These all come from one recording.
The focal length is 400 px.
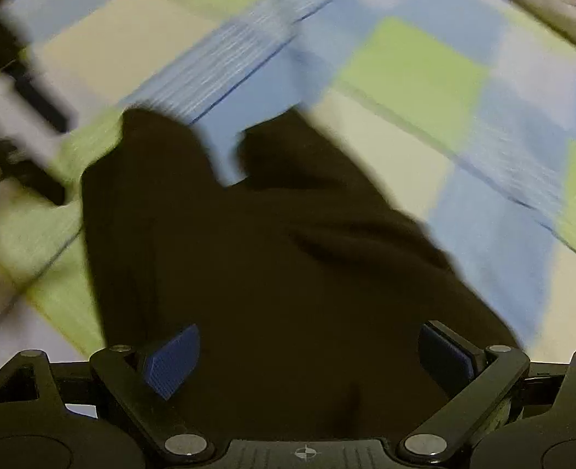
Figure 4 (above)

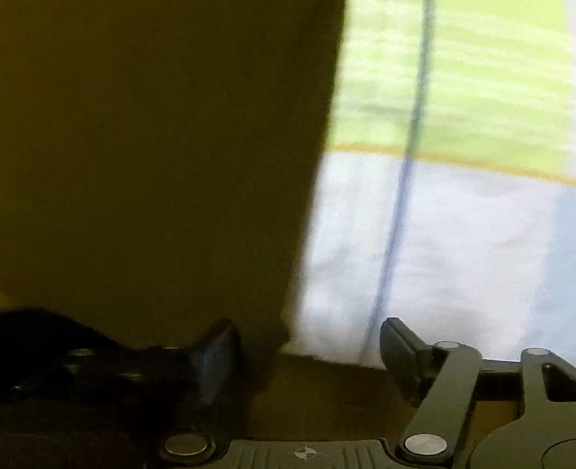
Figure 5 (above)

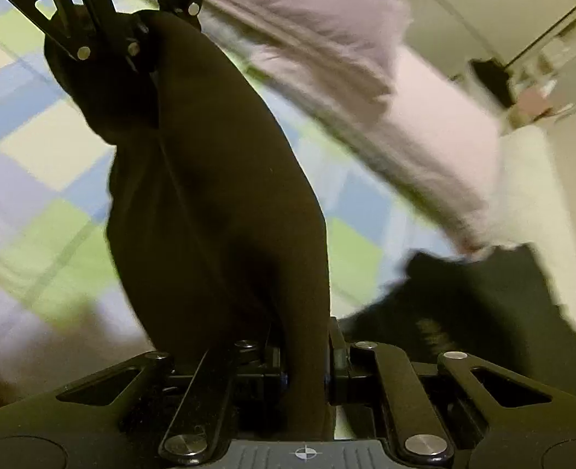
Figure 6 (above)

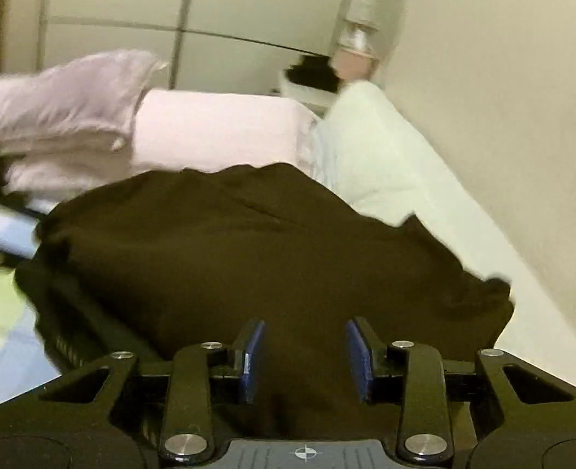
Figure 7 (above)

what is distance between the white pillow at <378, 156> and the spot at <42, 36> 2.037m
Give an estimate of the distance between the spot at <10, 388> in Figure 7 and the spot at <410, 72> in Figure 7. 1.325m
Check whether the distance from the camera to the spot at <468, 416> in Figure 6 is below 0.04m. no
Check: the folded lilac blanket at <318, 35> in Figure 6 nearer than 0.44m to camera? no
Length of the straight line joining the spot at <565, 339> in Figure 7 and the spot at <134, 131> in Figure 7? 0.901m
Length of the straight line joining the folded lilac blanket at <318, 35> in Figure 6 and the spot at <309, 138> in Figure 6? 0.240m
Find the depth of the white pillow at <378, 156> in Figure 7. 0.895m
